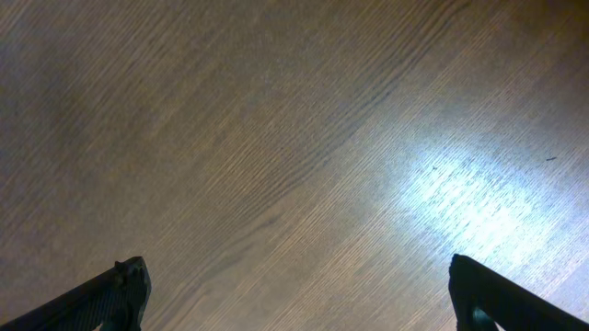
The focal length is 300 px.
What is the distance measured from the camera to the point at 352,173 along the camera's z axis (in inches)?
11.21

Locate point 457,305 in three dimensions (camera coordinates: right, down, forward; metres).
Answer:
(0.051, 0.043, 0.090)

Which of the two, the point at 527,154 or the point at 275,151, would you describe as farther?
the point at 527,154

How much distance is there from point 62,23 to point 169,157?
139 mm

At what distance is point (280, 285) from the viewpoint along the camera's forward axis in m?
0.295

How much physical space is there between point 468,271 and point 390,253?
9.04 inches

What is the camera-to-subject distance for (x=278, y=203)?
0.283m

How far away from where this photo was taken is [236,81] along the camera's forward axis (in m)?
0.263

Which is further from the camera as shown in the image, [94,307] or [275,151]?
[275,151]

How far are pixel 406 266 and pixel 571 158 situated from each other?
0.664 ft

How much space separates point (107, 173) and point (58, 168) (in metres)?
0.041

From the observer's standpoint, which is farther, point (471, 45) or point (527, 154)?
point (527, 154)

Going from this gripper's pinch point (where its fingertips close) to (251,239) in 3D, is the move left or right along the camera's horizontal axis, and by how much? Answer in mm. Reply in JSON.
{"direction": "left", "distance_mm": 38}

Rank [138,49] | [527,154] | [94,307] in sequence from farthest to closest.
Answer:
1. [527,154]
2. [138,49]
3. [94,307]

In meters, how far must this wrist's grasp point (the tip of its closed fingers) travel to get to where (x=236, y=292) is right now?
0.224

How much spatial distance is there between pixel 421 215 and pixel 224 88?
0.226 m

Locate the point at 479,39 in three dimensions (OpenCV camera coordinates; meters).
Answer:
(0.176, -0.117, 0.277)

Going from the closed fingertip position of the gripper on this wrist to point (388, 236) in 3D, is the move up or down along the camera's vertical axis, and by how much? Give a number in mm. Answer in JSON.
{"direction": "down", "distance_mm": 38}

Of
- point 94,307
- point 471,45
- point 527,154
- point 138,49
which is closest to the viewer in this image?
point 94,307

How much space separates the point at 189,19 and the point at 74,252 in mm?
234

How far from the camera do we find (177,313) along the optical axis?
0.951ft

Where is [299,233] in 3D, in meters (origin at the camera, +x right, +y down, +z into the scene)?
(0.007, 0.067, 0.289)

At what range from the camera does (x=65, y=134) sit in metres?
0.257

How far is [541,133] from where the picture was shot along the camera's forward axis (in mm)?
296

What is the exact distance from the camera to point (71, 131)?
0.257 m

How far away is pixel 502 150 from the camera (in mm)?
295

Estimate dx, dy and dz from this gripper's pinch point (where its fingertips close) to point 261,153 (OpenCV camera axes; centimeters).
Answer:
(-2.7, -4.5, 17.9)
